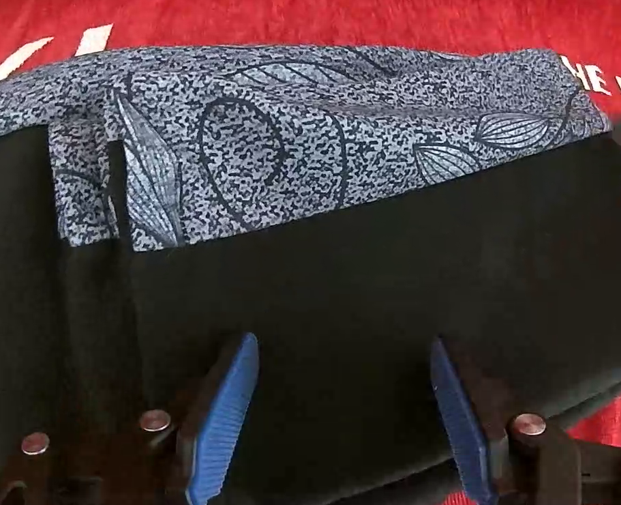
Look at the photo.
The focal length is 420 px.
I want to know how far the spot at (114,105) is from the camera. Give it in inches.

4.3 inches

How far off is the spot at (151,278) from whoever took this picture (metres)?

0.113 metres

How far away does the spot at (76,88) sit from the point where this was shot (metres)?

0.122 metres

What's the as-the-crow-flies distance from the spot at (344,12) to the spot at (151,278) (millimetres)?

171 millimetres

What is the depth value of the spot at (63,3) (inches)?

6.5 inches

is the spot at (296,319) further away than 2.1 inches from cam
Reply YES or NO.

YES

